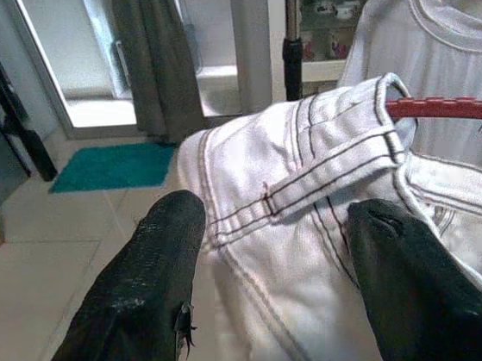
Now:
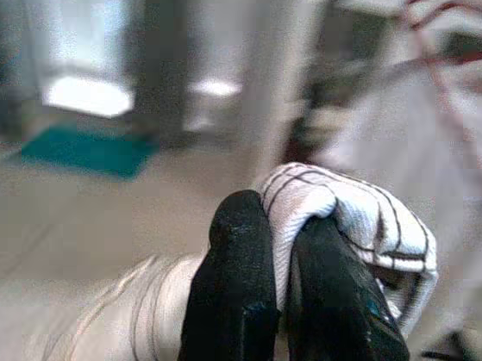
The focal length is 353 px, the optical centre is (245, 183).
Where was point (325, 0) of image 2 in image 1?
out of view
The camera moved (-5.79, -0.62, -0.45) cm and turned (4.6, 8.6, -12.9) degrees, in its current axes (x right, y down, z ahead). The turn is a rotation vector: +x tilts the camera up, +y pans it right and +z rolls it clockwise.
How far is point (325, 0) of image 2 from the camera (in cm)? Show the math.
In image 1: out of view, so can't triangulate
Depth by eye ≈ 93.8 cm
